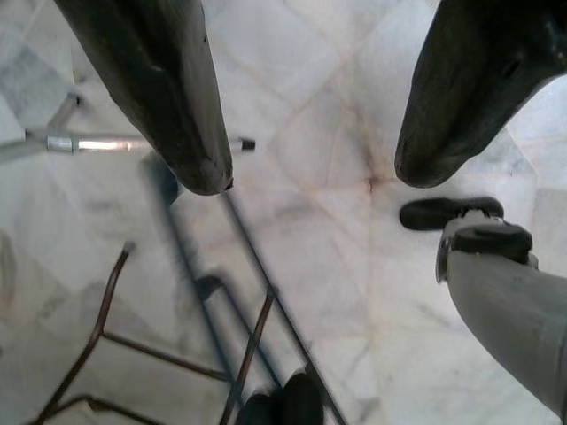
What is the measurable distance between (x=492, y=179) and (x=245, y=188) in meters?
0.506

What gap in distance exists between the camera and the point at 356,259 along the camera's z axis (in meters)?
0.791

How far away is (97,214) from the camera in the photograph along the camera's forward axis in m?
0.923

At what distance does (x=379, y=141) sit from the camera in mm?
706

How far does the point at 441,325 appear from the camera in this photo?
2.624ft

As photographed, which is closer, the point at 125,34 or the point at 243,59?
the point at 125,34

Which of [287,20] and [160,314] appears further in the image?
[160,314]

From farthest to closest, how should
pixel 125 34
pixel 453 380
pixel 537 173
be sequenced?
pixel 453 380 → pixel 537 173 → pixel 125 34

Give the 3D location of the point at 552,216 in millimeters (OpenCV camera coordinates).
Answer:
(519, -8, 676)

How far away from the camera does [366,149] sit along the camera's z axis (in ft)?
2.350

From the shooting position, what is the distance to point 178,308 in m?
0.939

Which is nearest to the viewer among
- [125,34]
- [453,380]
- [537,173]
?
[125,34]

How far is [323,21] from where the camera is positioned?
673mm

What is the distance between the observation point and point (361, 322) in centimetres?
83.9

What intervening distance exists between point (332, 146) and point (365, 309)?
38.4 cm

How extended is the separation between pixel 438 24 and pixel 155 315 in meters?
1.015

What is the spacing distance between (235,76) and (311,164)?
0.244 meters

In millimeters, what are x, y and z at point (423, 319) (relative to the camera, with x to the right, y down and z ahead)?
(318, 226, 804)

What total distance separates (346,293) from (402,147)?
0.755m

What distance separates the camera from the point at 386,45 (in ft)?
2.162

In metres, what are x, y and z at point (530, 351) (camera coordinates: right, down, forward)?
(0.153, 0.081, 0.218)

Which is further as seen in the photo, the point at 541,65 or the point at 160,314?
the point at 160,314

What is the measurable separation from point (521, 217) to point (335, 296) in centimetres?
41.7
